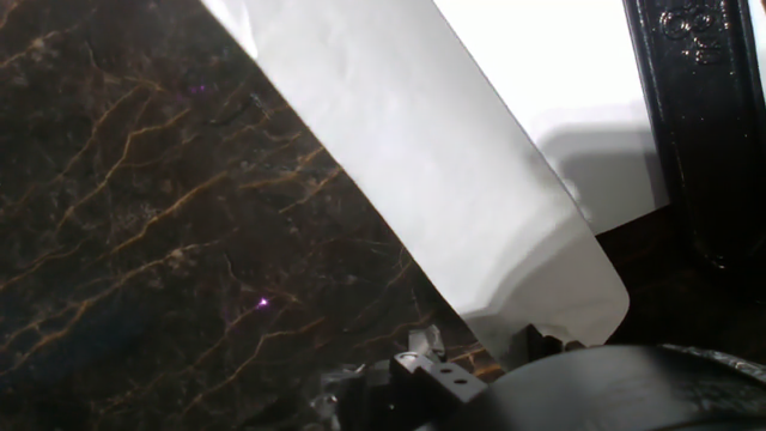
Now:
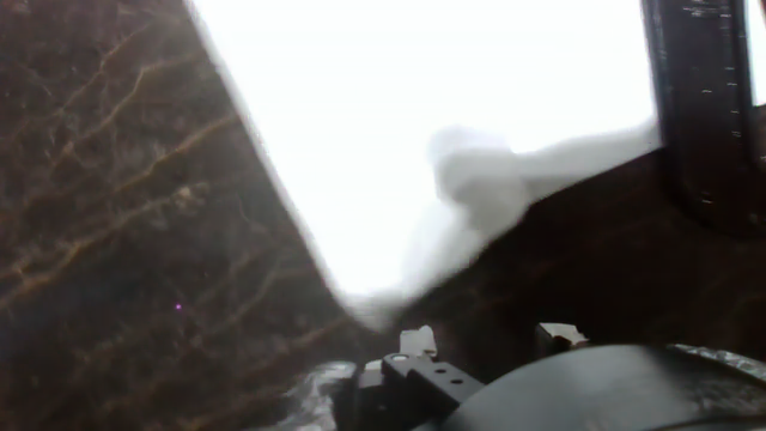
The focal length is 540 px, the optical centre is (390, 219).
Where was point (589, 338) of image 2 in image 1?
hidden
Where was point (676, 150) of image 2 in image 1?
[686, 209]
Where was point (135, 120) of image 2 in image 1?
[127, 184]
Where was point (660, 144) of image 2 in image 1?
[668, 201]
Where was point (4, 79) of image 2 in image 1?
[9, 148]
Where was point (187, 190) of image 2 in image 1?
[179, 252]
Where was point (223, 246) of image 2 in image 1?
[215, 304]
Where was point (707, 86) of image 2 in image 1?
[719, 138]
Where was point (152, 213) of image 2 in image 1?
[148, 273]
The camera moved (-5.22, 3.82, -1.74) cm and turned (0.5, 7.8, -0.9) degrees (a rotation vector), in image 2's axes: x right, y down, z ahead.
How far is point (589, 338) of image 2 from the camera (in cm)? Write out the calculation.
In image 1: hidden, so can't triangulate
Depth ~ 34.8 cm
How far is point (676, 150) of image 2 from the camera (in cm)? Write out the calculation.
In image 1: (686, 209)
Lens distortion: small
Without the rotation = (686, 209) rotated by (-0.5, -7.8, 0.9) degrees = (597, 218)
Shift in x = 597 - 676 = -79 px
Pixels from centre = 597 - 390 = 207 px
Depth = (focal length * move right - pixels from centre * move ahead) / shift = (540 * (-5.22) - 207 * (-1.74)) / (-79) = (-2818.8 - (-360.18)) / (-79) = -2458.62 / (-79) = 31.1 cm
